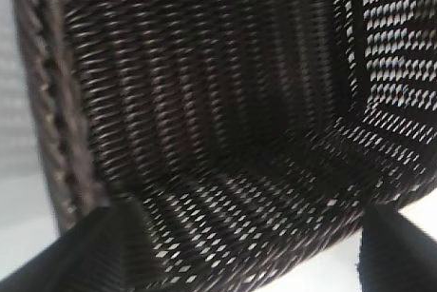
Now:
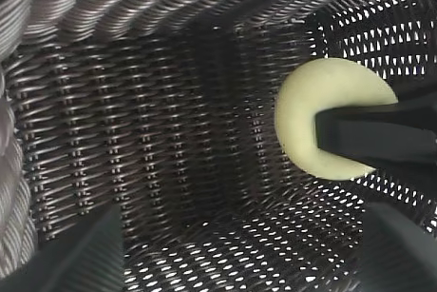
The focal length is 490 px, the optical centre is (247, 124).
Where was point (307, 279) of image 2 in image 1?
[328, 204]
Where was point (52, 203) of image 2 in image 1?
[105, 136]
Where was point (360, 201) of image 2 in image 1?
[377, 141]
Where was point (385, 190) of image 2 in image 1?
[401, 130]
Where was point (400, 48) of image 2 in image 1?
out of view
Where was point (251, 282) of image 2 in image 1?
[280, 205]
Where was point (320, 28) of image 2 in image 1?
out of view
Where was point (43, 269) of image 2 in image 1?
on the gripper
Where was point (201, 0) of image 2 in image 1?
out of view
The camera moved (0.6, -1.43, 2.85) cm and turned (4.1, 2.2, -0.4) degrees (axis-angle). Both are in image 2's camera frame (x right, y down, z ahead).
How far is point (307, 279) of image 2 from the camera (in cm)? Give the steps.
In image 1: (328, 204)
Lens distortion: small
With the camera's turn undone = (328, 204) rotated by (-4.1, -2.2, 0.4) degrees = (309, 240)
Shift in y = 240 - 279 = -39 px
Pixels from centre = 240 - 124 = 116 px
Depth = (focal length * move down - pixels from centre * move ahead) / shift = (490 * (-1.43) - 116 * 2.85) / (-39) = (-700.7 - 330.6) / (-39) = -1031.3 / (-39) = 26.4 cm
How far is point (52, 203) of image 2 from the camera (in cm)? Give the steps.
In image 1: (105, 136)
Lens distortion: small
With the camera's turn undone = (105, 136) rotated by (-4.1, -2.2, 0.4) degrees = (83, 170)
Shift in y = 170 - 203 = -33 px
Pixels from centre = 170 - 124 = 46 px
Depth = (focal length * move down - pixels from centre * move ahead) / shift = (490 * (-1.43) - 46 * 2.85) / (-33) = (-700.7 - 131.1) / (-33) = -831.8 / (-33) = 25.2 cm
